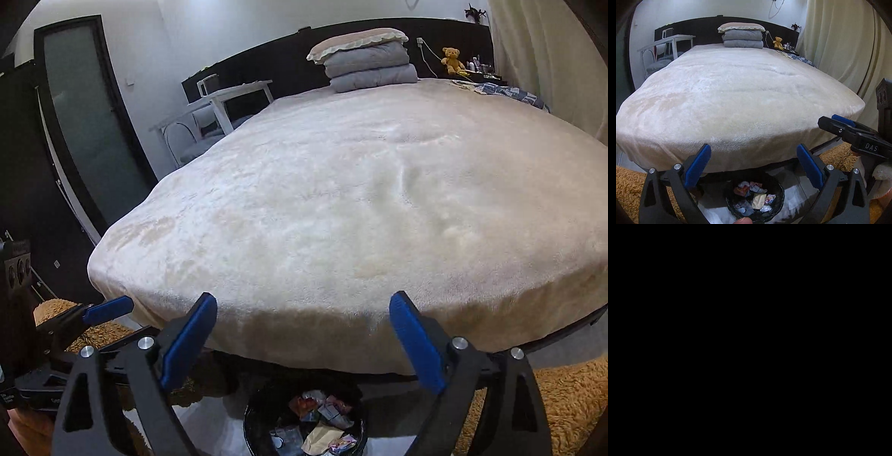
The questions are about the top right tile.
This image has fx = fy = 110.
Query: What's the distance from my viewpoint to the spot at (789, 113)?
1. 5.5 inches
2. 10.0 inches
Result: 2
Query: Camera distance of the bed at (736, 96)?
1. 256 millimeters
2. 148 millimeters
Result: 1
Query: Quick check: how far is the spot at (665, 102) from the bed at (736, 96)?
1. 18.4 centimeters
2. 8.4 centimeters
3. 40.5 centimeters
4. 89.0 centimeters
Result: 1
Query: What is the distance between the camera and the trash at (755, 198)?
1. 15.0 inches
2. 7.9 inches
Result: 1
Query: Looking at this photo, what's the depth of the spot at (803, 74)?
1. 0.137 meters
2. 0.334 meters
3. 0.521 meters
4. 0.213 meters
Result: 3
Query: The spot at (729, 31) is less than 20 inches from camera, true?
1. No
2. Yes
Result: 1
